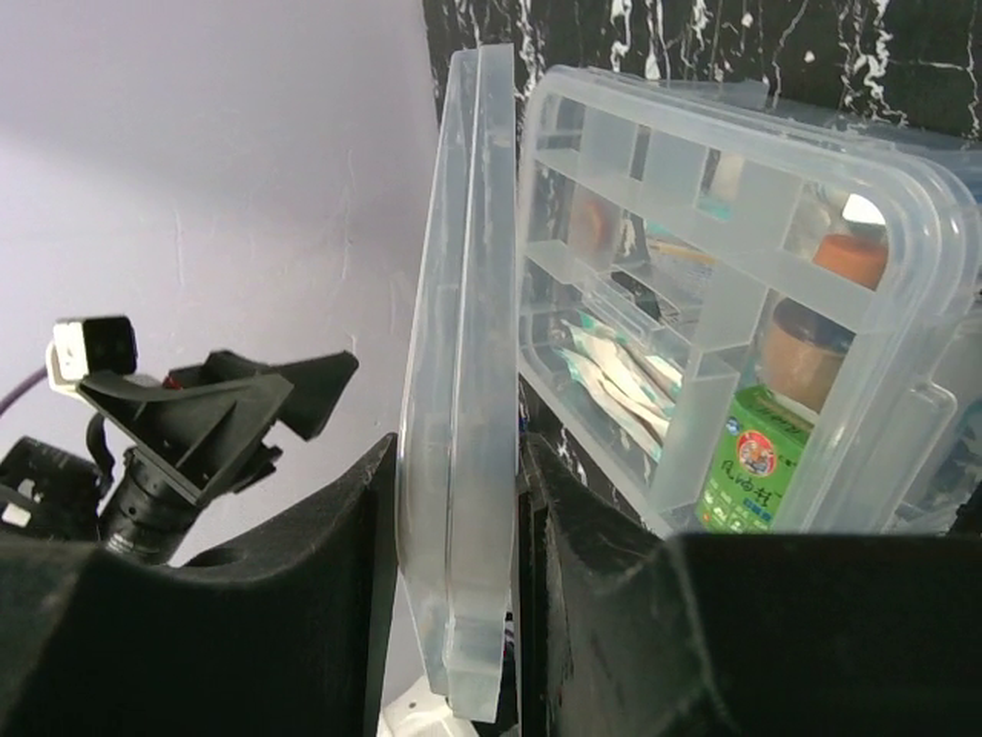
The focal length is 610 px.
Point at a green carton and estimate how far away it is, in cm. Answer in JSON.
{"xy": [758, 452], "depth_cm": 19.2}
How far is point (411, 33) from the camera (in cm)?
77.3
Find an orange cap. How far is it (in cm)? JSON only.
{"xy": [853, 257], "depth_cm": 15.0}
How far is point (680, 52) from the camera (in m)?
0.365
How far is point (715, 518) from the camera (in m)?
0.215
